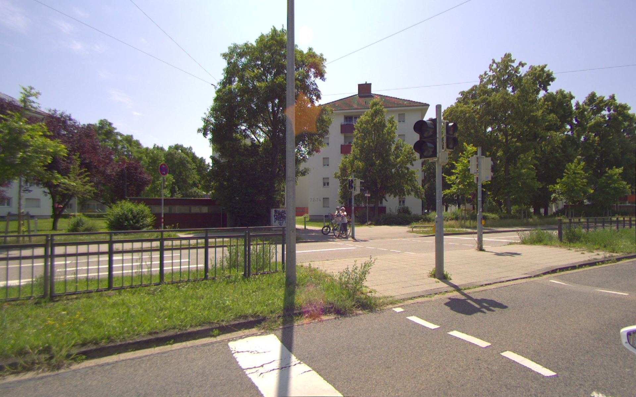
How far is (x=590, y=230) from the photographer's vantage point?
11.2 m

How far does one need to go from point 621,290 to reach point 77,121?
126 feet

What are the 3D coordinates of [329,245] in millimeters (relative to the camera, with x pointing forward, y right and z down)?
(12047, 326, 1596)

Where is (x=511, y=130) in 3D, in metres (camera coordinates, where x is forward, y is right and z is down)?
(35.43, 20.77, -7.34)

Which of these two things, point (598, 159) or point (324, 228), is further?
point (598, 159)

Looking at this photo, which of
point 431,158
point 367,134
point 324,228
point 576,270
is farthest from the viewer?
point 367,134

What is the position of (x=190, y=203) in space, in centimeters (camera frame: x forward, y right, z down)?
(2382, -951, 17)

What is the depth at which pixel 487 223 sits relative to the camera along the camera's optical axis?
83.8ft

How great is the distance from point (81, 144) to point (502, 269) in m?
33.3

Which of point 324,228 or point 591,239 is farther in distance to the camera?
point 324,228

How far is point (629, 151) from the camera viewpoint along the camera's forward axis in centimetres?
4475

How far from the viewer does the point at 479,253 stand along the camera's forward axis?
9.02m

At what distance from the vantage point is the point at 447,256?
859cm

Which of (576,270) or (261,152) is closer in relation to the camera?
(576,270)

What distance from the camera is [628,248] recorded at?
9994 mm

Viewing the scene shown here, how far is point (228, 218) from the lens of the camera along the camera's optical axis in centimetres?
2360

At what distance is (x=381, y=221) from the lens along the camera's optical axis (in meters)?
28.1

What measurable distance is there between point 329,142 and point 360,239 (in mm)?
30936

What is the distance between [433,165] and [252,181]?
16575mm

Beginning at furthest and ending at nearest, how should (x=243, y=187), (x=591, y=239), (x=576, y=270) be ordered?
(x=243, y=187)
(x=591, y=239)
(x=576, y=270)

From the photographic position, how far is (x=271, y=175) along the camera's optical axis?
22557mm

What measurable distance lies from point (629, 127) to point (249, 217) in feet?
188

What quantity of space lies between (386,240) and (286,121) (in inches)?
400
